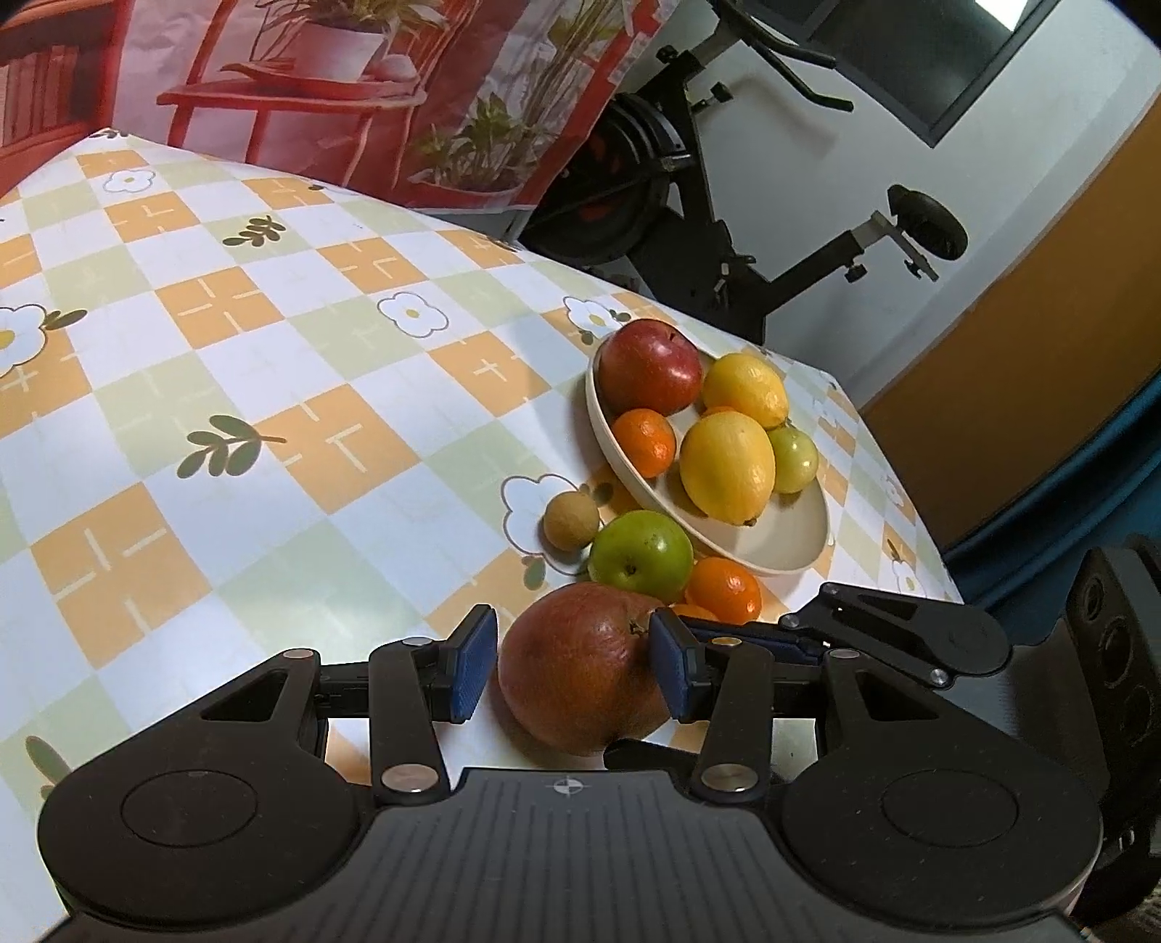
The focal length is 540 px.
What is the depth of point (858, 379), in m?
1.324
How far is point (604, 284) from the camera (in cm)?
45.0
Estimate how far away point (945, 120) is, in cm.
89.7
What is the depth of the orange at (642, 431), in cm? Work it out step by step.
True span ≈ 3.7 cm
Endpoints: (629, 411), (666, 468)
Apparent span = sqrt((666 - 629)^2 + (468 - 411)^2) = 68 px
Depth = focal length * true span / apparent span = 540 * 3.7 / 68 = 29.4 cm
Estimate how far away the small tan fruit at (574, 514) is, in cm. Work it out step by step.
True span ≈ 2.7 cm
Endpoints: (556, 547), (586, 494)
Apparent span = sqrt((586 - 556)^2 + (547 - 494)^2) = 61 px
Depth = focal length * true span / apparent span = 540 * 2.7 / 61 = 23.9 cm
